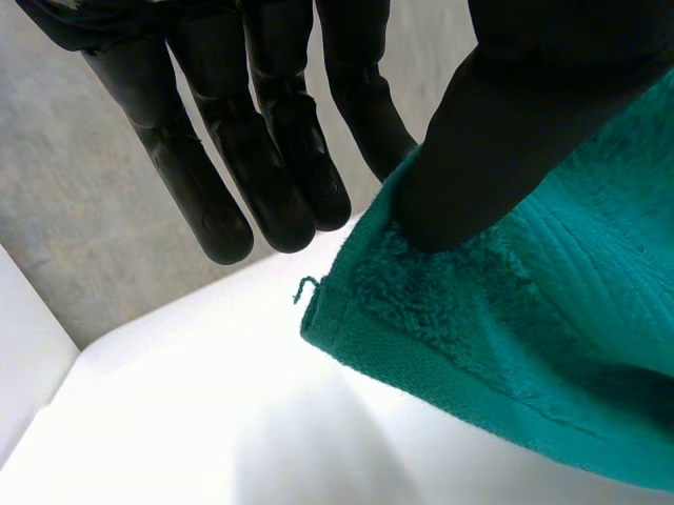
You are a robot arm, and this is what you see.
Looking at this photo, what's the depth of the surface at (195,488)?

Around 27.2 cm.

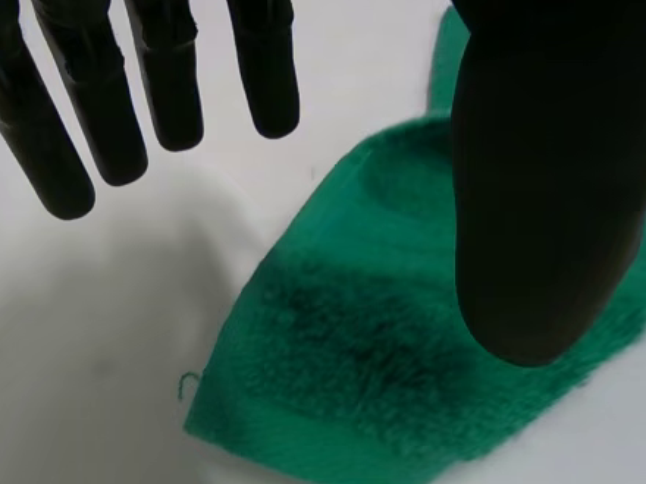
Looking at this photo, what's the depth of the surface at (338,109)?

Around 28.8 cm.

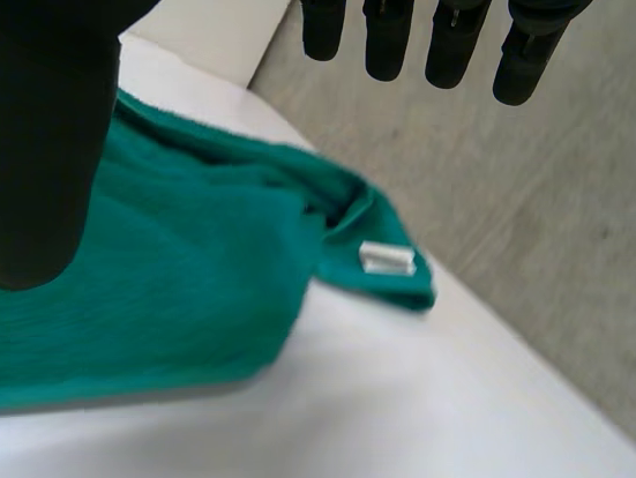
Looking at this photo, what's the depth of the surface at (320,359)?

Around 27.8 cm.

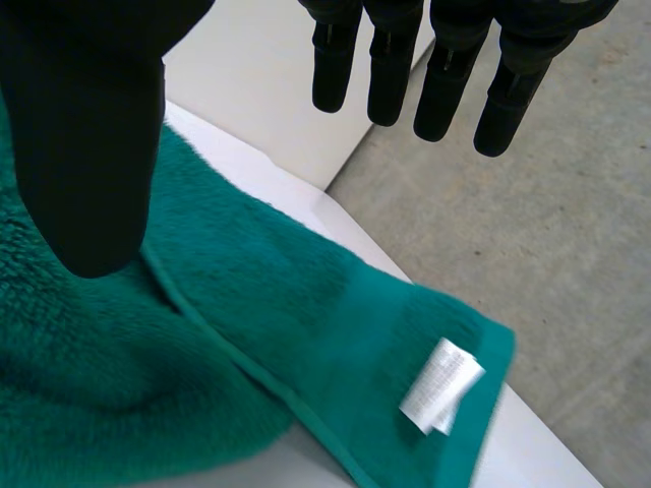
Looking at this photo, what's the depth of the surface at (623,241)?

Around 45.5 cm.

